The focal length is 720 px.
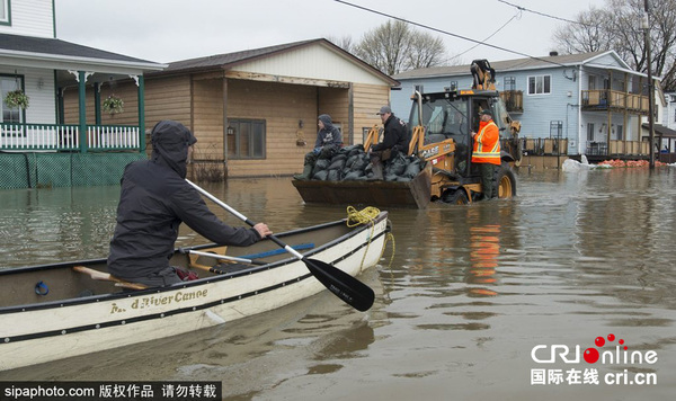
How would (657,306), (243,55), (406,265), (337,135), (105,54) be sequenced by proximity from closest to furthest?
1. (657,306)
2. (406,265)
3. (337,135)
4. (105,54)
5. (243,55)

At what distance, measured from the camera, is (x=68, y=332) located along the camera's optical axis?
4887 mm

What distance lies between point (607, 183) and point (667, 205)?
351 inches

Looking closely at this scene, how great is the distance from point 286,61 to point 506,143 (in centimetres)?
1218

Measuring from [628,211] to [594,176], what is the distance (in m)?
15.9

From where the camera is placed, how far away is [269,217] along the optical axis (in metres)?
13.3

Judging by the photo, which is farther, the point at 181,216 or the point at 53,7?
the point at 53,7

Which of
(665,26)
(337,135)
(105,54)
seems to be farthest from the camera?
(665,26)

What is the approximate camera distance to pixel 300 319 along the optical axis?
245 inches

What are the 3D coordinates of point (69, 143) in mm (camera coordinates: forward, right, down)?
(21750, -8073, -1709)

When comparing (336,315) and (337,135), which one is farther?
(337,135)

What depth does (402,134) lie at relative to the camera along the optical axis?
1380 cm

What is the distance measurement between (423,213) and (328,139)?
3.01 metres

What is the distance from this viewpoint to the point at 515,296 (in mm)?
6812

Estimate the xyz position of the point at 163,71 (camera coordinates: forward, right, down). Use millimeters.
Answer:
(25781, -6199, -4594)

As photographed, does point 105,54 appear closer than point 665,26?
Yes

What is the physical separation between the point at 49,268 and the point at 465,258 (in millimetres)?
4960

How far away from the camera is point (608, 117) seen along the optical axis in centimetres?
4288

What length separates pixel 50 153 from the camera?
20.5m

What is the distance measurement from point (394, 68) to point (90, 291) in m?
63.1

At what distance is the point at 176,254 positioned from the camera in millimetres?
6941

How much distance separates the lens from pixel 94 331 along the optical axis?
5.01 m

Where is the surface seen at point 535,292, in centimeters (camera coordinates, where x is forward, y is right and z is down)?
(698, 191, 89)
